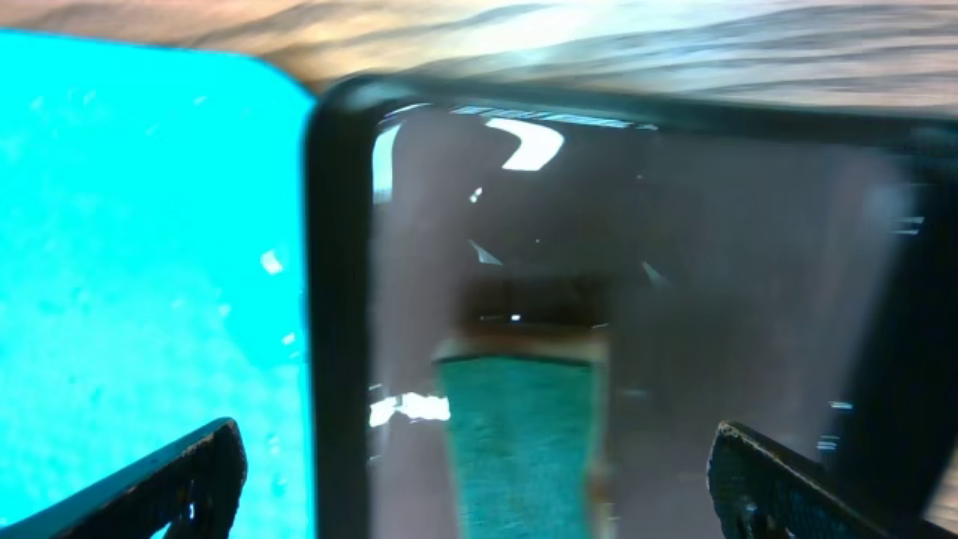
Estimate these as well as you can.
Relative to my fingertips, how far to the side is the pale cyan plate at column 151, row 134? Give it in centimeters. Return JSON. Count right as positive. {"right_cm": -13.1}
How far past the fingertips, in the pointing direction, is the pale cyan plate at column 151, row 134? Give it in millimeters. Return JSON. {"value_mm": 127}
